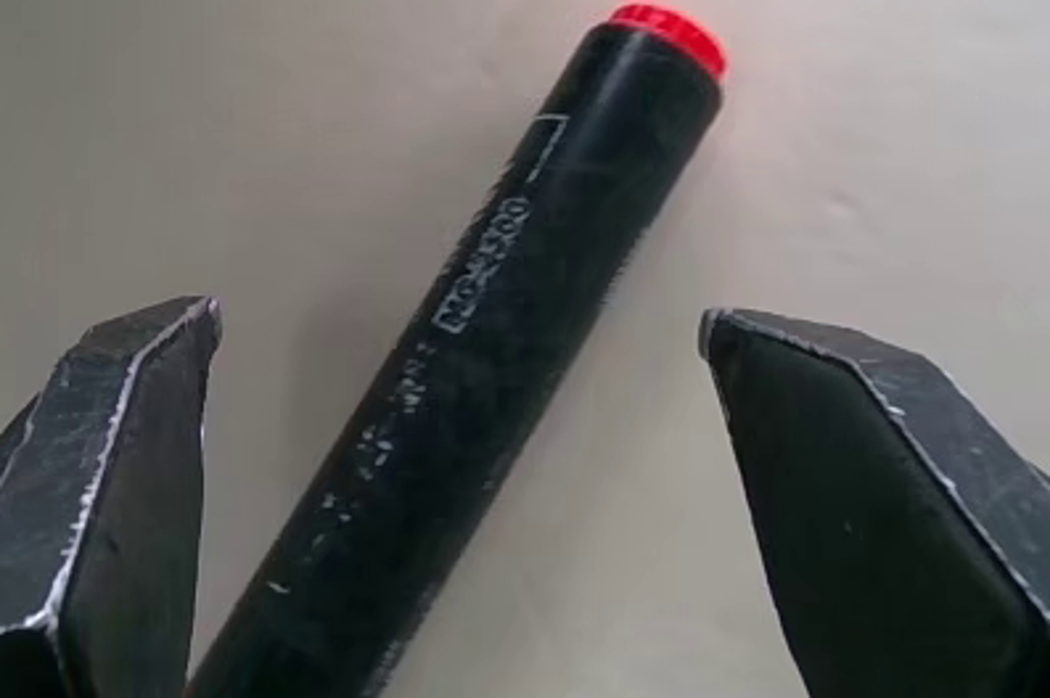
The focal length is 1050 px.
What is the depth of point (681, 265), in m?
0.14
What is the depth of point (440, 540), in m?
0.11
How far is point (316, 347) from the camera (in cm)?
13.2
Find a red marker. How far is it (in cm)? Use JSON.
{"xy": [477, 358], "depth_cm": 11.6}
